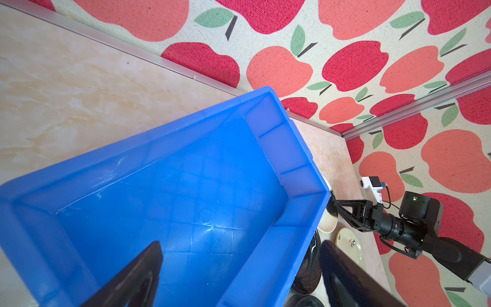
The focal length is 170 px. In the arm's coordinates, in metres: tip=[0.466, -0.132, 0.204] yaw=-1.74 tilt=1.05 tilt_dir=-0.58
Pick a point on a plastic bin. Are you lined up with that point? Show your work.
Plastic bin: at (213, 184)
Where the gripper would land if lowered straight down: (162, 244)
Offset right in the picture: about 0.069 m
Offset up in the picture: about 0.087 m
Picture right, in the arm's axes = (cos(yaw), sin(yaw)) = (cos(-1.74), sin(-1.74)) = (-0.168, -0.986)
Picture up, in the arm's axes = (-sin(yaw), cos(yaw)) = (0.986, -0.168)
Move = offset right * picture right + offset up * picture up = 0.069 * (-0.168, -0.986) + 0.087 * (0.986, -0.168) = (0.074, -0.083) m
New position = tip + move = (0.466, -0.132) + (0.074, -0.083) = (0.540, -0.215) m
Length of the move = sqrt(0.074^2 + (-0.083)^2) = 0.111 m
Lined up (within 0.02 m)? 0.111 >= 0.02, so no
